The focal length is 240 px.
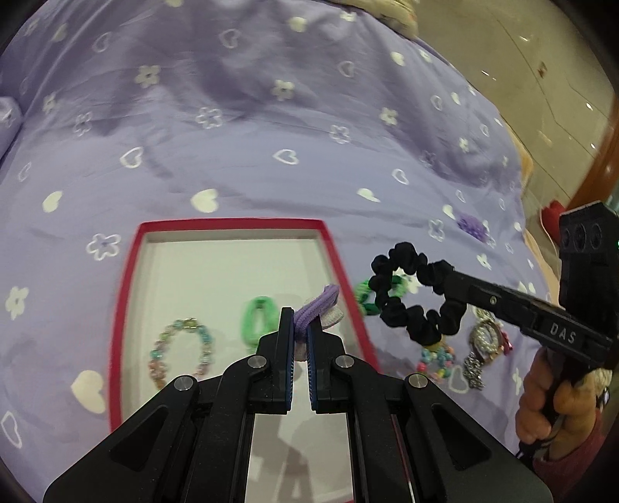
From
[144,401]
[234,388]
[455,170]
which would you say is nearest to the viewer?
[234,388]

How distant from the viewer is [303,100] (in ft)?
1.237

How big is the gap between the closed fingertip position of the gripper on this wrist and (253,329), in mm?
88

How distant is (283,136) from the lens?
373 millimetres

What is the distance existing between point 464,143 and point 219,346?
2.292 feet

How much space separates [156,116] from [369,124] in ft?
1.340

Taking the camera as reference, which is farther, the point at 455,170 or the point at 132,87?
the point at 455,170

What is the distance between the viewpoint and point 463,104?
0.460 metres

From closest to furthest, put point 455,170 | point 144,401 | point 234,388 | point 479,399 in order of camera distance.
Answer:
point 234,388 → point 144,401 → point 479,399 → point 455,170

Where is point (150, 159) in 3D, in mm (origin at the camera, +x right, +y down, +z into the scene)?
(-212, -137, 275)

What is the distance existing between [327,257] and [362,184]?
0.596ft

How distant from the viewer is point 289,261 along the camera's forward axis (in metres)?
0.263

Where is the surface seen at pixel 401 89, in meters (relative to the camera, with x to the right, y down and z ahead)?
(0.228, -0.366, 0.401)

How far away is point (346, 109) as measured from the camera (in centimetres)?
41.3

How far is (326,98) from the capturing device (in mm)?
391

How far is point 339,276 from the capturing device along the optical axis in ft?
0.778

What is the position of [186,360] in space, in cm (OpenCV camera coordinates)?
(-9.3, 8.8, 16.9)

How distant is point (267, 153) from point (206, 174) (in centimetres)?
10.3

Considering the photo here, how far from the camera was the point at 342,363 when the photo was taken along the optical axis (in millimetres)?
77

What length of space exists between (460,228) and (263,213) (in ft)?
1.356

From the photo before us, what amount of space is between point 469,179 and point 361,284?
1.812ft

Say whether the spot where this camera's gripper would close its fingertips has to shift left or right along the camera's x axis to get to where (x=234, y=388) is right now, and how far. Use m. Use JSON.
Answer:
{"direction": "left", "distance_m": 0.019}

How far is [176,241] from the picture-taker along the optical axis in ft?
0.795

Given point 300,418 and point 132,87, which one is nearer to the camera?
point 300,418

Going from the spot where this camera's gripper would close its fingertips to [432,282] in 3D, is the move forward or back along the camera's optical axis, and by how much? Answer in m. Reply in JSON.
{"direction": "forward", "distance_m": 0.025}

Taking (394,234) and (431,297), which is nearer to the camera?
(431,297)

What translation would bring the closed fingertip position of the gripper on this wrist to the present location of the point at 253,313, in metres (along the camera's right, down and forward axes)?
(-0.041, 0.019, 0.081)
